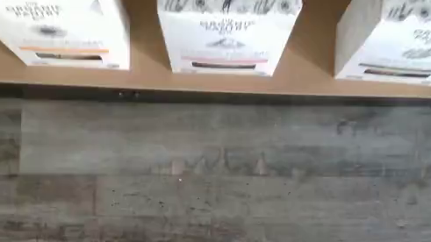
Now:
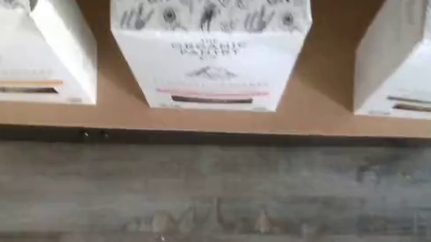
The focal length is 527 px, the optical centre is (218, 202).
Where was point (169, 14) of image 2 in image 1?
[200, 1]
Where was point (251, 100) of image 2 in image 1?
[254, 66]
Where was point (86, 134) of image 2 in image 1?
[120, 94]
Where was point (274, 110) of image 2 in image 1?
[271, 74]
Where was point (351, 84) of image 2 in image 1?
[333, 53]
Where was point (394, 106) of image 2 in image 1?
[365, 71]
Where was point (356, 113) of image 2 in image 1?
[337, 77]
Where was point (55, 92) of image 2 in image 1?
[100, 59]
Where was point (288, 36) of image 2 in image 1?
[284, 17]
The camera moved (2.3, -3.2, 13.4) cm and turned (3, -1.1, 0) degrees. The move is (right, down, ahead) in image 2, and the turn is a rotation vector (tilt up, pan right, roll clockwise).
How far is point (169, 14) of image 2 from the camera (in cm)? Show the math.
Same point in image 1: (200, 1)
Lens distortion: small
With the camera's turn undone = (200, 1) rotated by (-3, 1.1, 0) degrees = (210, 32)
Disparity in x = 210 - 169 = 41 px
Pixels from centre = 210 - 218 = -8 px
Depth = (focal length * move right - pixels from centre * move ahead) / disparity = (527 * 2.3 - (-8) * 13.4) / 41 = (1212.1 - (-107.2)) / 41 = 1319.3 / 41 = 32.2 cm
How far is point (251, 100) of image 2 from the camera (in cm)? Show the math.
Same point in image 1: (254, 66)
Lens distortion: small
With the camera's turn undone = (254, 66) rotated by (-3, 1.1, 0) degrees = (264, 95)
Disparity in x = 264 - 251 = 13 px
Pixels from centre = 264 - 218 = 46 px
Depth = (focal length * move right - pixels from centre * move ahead) / disparity = (527 * 2.3 - 46 * 13.4) / 13 = (1212.1 - 616.4) / 13 = 595.7 / 13 = 45.8 cm
